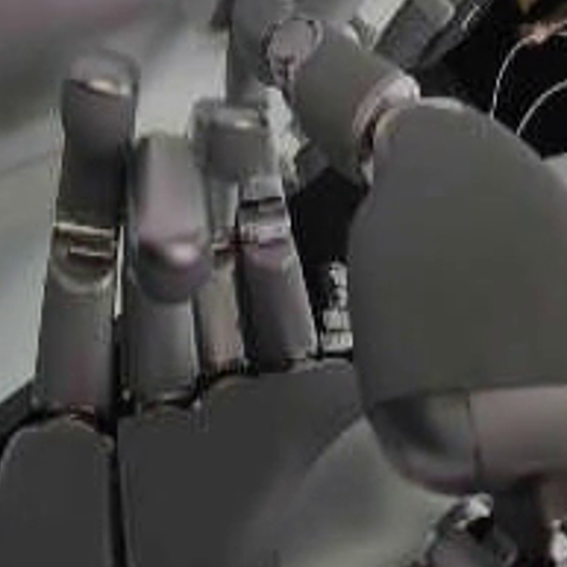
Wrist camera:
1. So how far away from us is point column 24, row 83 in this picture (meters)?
0.086
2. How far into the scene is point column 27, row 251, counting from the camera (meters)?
0.147
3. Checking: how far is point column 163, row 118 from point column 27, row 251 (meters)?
0.073
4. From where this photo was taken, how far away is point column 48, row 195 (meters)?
0.132
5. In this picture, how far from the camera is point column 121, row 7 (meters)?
0.091
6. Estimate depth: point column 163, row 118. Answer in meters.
0.153
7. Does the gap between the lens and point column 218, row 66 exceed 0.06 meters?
yes
